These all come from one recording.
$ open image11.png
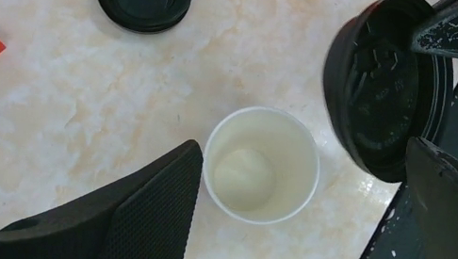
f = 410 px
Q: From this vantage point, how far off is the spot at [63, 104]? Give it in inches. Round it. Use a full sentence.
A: The depth of the spot at [63, 104] is 16 inches.
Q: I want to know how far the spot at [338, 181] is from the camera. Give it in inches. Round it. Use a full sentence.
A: In camera coordinates, the spot at [338, 181] has a depth of 17 inches.
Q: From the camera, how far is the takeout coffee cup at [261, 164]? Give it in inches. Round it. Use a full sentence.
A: Relative to the camera, the takeout coffee cup at [261, 164] sits at a depth of 17 inches.
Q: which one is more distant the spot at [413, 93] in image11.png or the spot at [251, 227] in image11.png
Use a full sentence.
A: Of the two, the spot at [413, 93] in image11.png and the spot at [251, 227] in image11.png, the farther is the spot at [251, 227] in image11.png.
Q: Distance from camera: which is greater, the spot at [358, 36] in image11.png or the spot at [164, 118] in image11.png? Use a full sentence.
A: Depth comparison of the spot at [358, 36] in image11.png and the spot at [164, 118] in image11.png: the farther is the spot at [164, 118] in image11.png.
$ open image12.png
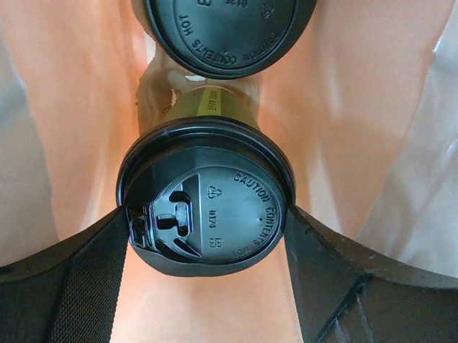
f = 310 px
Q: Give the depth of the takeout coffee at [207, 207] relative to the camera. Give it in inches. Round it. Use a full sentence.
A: Along the camera's viewing axis, the takeout coffee at [207, 207] is 6 inches out.
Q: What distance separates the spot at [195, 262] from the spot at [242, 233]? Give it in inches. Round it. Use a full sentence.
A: The straight-line distance between the spot at [195, 262] and the spot at [242, 233] is 1 inch.
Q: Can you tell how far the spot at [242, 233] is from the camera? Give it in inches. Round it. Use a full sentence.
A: The depth of the spot at [242, 233] is 6 inches.
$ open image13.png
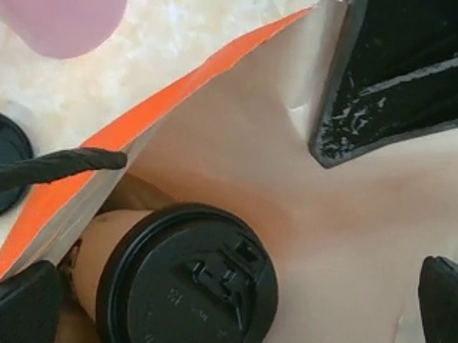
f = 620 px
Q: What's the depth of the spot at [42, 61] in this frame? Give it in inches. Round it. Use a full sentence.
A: From the viewpoint of this photo, the spot at [42, 61] is 21 inches away.
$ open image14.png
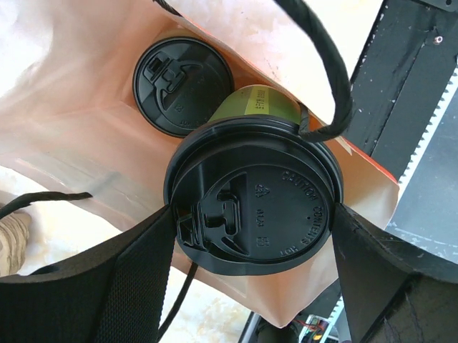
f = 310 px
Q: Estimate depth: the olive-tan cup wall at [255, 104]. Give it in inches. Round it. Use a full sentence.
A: The distance between the lens and the olive-tan cup wall at [255, 104] is 6 inches.
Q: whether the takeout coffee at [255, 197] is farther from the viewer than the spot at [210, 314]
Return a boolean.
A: False
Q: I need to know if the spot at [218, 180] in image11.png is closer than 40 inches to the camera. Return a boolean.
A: True
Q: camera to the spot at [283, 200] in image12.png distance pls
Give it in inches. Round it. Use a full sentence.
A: Relative to the camera, the spot at [283, 200] in image12.png sits at a depth of 5 inches.
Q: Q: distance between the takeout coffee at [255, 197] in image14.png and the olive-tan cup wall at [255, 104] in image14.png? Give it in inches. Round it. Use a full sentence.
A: The distance of the takeout coffee at [255, 197] in image14.png from the olive-tan cup wall at [255, 104] in image14.png is about 2 inches.
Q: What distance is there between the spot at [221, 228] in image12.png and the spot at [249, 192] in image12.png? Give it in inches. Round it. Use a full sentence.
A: The estimated distance from the spot at [249, 192] in image12.png to the spot at [221, 228] in image12.png is 1 inch.
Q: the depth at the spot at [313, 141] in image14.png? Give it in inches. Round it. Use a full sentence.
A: The z-distance from the camera to the spot at [313, 141] in image14.png is 5 inches.
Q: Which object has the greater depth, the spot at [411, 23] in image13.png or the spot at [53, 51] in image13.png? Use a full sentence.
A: Looking at the spot at [411, 23] in image13.png and the spot at [53, 51] in image13.png, the one further back is the spot at [53, 51] in image13.png.
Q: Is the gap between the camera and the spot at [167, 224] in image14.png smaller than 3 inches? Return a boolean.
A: False
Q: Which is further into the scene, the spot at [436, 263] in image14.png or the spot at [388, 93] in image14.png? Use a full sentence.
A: Ranking the spot at [436, 263] in image14.png and the spot at [388, 93] in image14.png by depth, the farther comes out as the spot at [388, 93] in image14.png.
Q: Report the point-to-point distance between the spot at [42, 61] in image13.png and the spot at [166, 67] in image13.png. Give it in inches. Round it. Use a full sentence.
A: Taking depth into account, the spot at [42, 61] in image13.png and the spot at [166, 67] in image13.png are 5 inches apart.
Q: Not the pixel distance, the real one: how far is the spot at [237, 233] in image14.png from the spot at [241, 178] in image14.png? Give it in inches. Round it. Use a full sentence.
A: The distance separating the spot at [237, 233] in image14.png and the spot at [241, 178] in image14.png is roughly 1 inch.
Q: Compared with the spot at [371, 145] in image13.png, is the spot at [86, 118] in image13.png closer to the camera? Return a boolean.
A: False
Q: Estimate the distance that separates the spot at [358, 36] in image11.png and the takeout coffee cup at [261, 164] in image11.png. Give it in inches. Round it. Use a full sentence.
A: distance from the spot at [358, 36] in image11.png to the takeout coffee cup at [261, 164] in image11.png is roughly 10 inches
